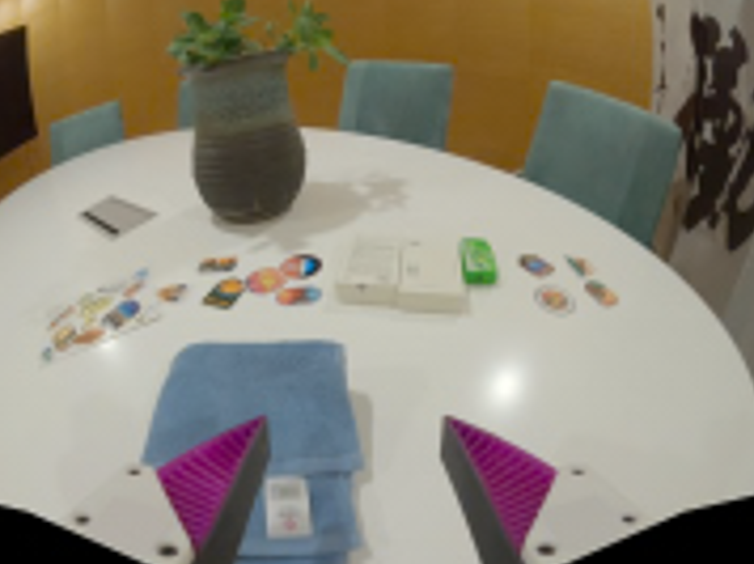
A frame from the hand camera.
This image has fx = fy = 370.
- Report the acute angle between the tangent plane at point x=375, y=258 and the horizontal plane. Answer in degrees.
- Approximately 1 degree.
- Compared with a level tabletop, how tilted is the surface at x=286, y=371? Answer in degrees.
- Approximately 17 degrees.
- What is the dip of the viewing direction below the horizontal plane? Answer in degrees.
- Approximately 37 degrees.
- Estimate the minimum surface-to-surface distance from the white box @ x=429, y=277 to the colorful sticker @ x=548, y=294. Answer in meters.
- Approximately 0.106 m.
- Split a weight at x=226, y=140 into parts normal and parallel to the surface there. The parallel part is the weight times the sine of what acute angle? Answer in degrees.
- Approximately 78 degrees.
